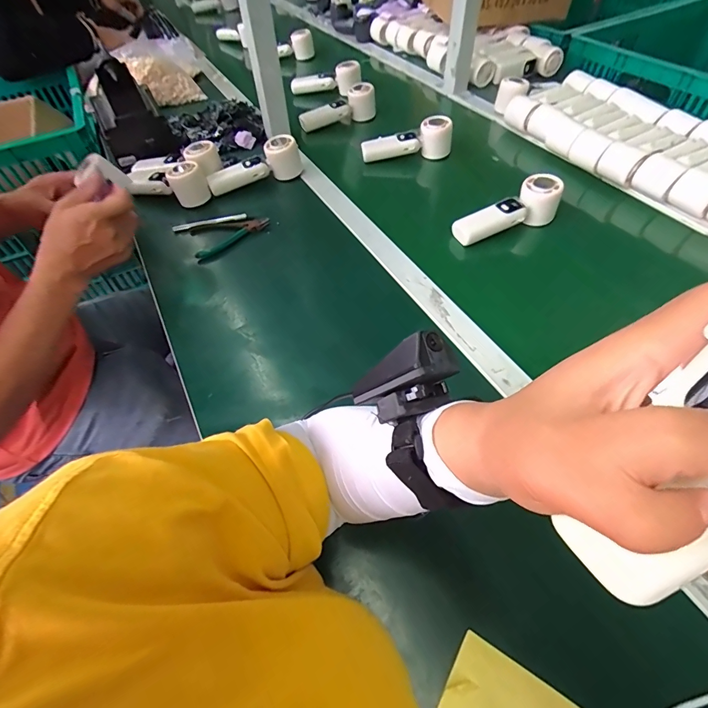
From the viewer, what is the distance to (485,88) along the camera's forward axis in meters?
0.928

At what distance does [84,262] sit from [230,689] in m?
0.469

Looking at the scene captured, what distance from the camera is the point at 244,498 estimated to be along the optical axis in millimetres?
221

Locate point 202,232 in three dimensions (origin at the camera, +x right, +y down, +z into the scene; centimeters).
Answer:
(-24.4, -19.6, 63.1)

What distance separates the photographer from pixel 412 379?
0.213 meters

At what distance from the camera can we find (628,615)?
1.167 feet

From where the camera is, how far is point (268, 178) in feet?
2.275

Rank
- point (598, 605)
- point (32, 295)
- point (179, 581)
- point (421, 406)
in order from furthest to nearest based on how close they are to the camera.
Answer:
point (32, 295) > point (598, 605) > point (421, 406) > point (179, 581)

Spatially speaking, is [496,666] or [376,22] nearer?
[496,666]

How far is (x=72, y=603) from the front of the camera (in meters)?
0.150

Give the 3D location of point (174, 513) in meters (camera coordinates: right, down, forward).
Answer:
(-0.086, 0.077, 0.188)

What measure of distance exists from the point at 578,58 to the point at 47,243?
1.200 metres

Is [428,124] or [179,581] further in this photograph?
[428,124]

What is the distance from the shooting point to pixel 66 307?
48.5 cm

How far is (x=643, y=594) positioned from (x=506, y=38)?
1.265 m

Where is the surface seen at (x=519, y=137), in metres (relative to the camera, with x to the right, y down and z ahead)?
(0.333, -0.437, 0.791)

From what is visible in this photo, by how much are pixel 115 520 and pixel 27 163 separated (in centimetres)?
90.1

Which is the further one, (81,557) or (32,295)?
(32,295)

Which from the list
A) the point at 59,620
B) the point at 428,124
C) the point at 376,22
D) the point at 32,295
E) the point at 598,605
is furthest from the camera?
the point at 376,22

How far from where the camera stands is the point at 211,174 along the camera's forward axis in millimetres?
662

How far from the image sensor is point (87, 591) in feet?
0.505

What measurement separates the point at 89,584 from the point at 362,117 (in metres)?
0.926

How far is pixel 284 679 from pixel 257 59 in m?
0.806
